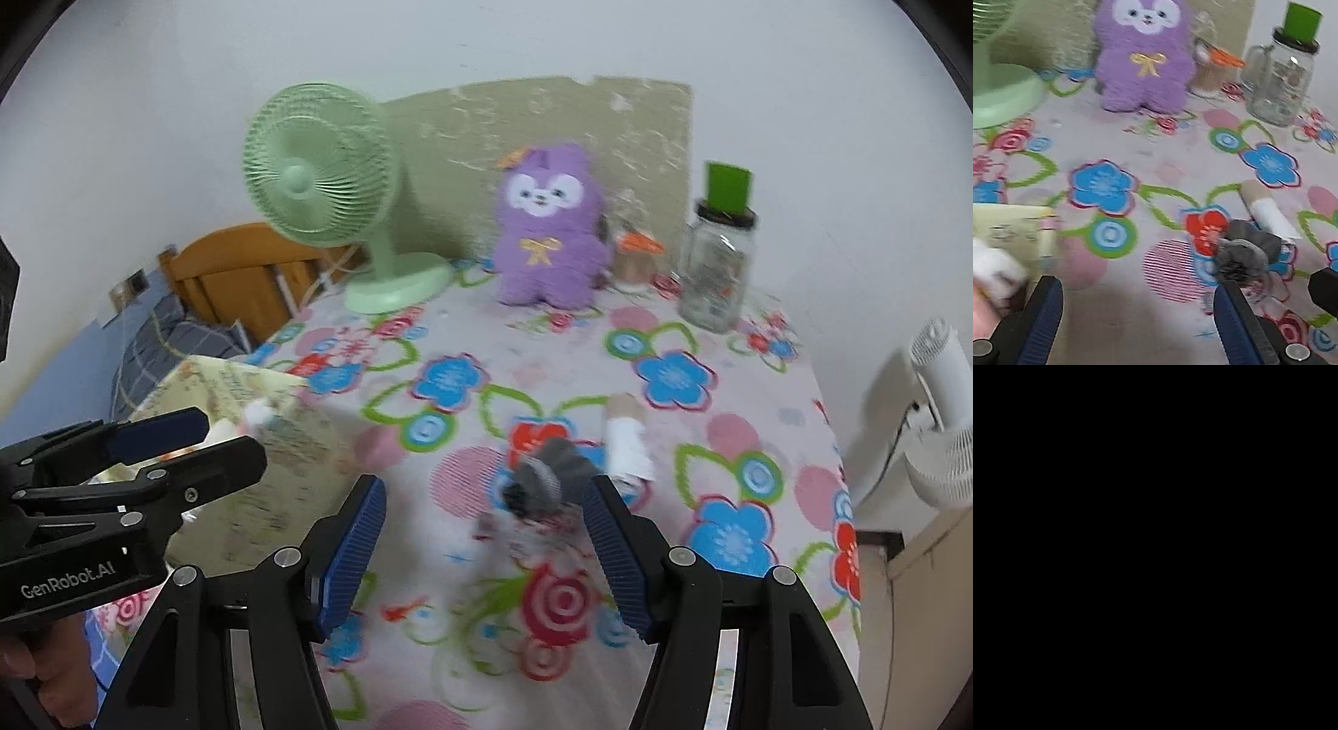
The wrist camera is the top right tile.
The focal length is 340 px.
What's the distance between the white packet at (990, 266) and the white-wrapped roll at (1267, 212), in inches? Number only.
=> 10.2
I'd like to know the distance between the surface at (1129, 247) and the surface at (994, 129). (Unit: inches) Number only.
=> 9.6
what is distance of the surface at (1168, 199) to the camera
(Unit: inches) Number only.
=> 13.5
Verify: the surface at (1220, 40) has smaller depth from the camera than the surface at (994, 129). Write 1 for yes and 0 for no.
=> 0
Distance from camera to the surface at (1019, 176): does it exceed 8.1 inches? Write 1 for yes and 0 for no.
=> 1
